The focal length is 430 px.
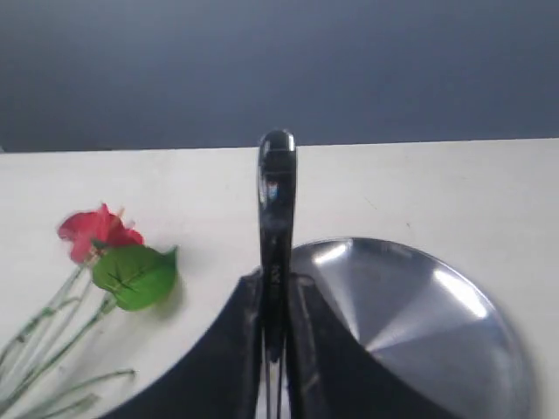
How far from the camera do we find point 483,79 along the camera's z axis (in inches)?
32.26

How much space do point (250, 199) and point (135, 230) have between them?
148 millimetres

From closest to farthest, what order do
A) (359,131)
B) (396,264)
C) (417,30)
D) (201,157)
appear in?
(396,264)
(201,157)
(417,30)
(359,131)

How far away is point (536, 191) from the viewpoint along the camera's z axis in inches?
21.23

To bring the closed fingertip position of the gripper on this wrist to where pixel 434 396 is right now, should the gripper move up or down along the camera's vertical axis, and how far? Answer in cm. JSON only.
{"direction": "down", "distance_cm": 13.0}

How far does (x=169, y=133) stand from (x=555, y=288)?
0.782 meters

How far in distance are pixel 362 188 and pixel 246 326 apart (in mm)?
497

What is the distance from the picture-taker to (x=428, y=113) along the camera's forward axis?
880 millimetres

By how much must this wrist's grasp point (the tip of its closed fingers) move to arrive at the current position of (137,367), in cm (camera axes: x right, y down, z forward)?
(-12.5, 12.4, 26.6)

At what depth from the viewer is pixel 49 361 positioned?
395mm

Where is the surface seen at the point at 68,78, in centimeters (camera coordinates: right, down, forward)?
(-43.4, -23.3, 89.8)

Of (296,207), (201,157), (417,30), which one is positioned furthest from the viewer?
(417,30)

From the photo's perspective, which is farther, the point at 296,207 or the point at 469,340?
the point at 296,207

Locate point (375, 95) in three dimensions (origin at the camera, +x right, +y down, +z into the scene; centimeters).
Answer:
(19.5, -19.3, 86.7)

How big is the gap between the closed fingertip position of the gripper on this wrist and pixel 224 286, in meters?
0.344

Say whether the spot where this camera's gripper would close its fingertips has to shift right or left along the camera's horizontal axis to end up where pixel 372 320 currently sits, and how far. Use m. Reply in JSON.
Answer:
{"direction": "right", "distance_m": 0.088}

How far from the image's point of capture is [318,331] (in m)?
0.086

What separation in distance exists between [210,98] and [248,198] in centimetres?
40.0

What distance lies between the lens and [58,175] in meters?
0.645

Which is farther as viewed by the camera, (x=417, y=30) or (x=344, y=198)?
(x=417, y=30)

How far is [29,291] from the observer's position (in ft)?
1.532

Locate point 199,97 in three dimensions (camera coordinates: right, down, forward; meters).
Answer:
(-0.164, -0.196, 0.898)

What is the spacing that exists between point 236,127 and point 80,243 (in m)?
0.530

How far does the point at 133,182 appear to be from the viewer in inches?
24.32

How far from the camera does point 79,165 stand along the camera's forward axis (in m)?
0.663

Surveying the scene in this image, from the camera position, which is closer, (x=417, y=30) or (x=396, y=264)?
(x=396, y=264)

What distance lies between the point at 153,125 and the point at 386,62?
51.1 cm
